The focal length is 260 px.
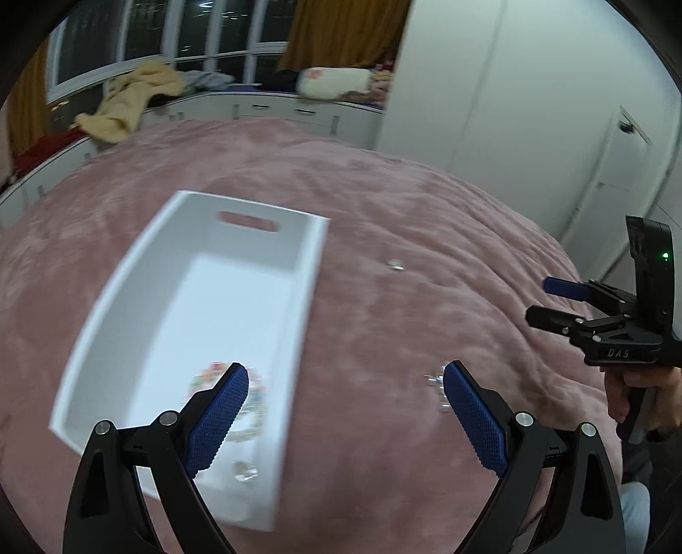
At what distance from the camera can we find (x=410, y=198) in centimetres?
54.5

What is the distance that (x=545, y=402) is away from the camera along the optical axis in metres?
0.26

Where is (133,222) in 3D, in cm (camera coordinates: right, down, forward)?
(-33.9, -11.4, 30.9)

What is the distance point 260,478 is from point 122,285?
192 millimetres

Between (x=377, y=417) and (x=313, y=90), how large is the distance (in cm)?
169.9

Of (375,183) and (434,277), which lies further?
(375,183)

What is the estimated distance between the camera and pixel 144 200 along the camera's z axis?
0.34 m

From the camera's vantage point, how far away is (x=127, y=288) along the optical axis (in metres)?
0.18

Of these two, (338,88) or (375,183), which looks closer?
(375,183)

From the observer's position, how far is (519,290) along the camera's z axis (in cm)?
40.1

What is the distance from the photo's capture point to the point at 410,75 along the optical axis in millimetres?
845

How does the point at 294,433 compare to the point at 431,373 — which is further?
the point at 431,373

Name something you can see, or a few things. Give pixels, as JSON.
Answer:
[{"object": "white wardrobe", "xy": [533, 107]}, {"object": "colourful bracelet", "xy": [256, 396]}, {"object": "white box", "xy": [311, 277]}]

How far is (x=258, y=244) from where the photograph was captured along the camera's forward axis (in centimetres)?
31.1

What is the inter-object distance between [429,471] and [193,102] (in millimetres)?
2261

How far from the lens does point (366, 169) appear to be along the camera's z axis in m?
0.61

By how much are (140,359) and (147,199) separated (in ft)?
0.97

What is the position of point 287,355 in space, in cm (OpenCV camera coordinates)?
(-3.9, 4.3, 17.6)
